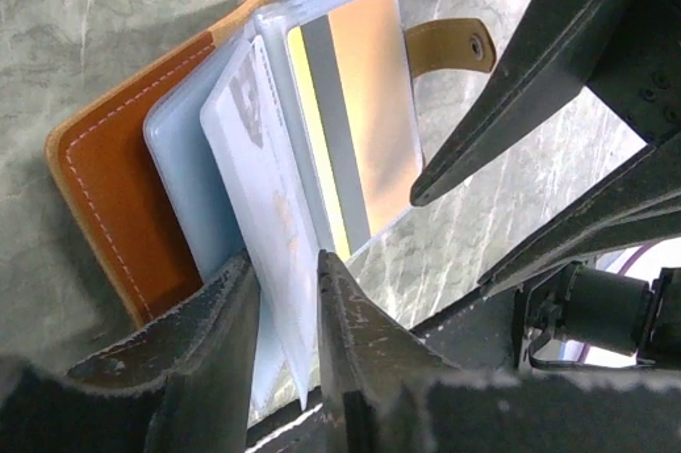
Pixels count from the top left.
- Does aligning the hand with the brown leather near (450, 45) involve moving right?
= Yep
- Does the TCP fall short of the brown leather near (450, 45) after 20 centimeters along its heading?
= Nope
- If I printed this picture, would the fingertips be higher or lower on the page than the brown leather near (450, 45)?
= Lower
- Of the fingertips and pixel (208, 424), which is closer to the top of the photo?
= The fingertips
